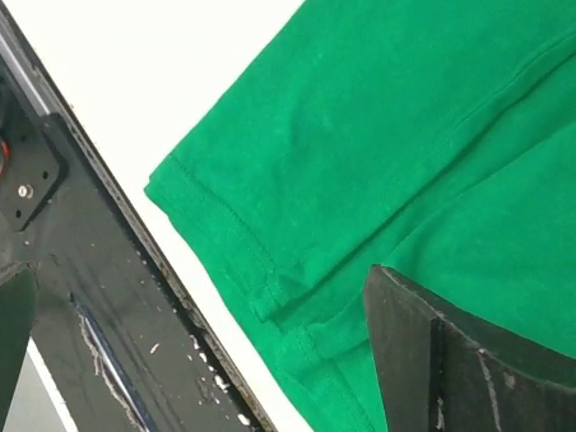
* **the black base rail seen at (114, 306) side relative to gripper (left/right):** left
* **tool tip to the black base rail seen at (114, 306) along axis (m):** 0.100
